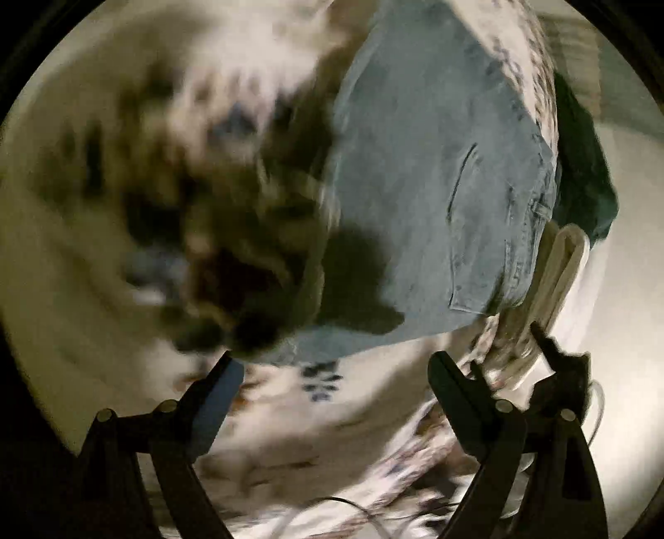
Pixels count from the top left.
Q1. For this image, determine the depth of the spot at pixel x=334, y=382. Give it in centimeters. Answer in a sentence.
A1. The estimated depth of the spot at pixel x=334, y=382 from the camera is 19.3 cm.

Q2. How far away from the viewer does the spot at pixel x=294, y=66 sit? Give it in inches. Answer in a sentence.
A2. The camera sees the spot at pixel x=294, y=66 at a depth of 3.7 in.

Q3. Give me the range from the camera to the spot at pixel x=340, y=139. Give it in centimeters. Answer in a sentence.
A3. From the lens, the spot at pixel x=340, y=139 is about 11.9 cm away.

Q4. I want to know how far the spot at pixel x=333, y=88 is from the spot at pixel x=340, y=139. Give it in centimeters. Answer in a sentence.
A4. The real-world distance between the spot at pixel x=333, y=88 and the spot at pixel x=340, y=139 is approximately 3.1 cm.

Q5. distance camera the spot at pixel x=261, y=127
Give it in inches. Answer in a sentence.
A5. Relative to the camera, the spot at pixel x=261, y=127 sits at a depth of 4.0 in.

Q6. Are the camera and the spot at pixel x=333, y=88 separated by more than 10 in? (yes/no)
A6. no

